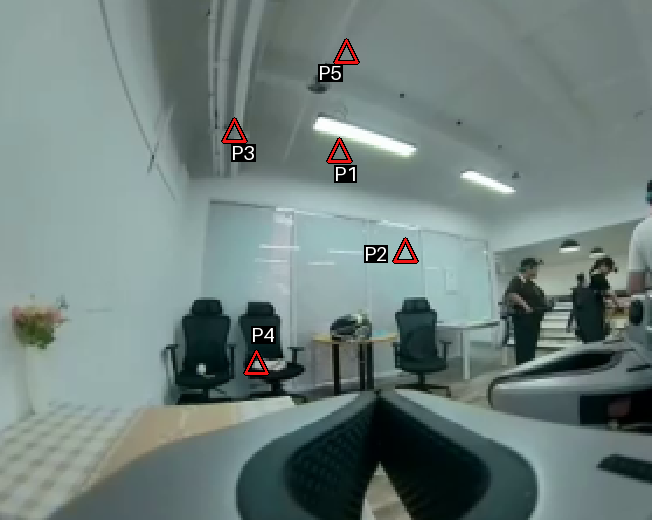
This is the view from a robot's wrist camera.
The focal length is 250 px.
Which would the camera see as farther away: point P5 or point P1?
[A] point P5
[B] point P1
[B]
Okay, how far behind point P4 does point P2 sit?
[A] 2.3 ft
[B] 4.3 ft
[B]
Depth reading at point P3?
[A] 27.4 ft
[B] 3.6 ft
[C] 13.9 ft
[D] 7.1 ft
[D]
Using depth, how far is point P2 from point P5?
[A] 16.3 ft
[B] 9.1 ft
[B]
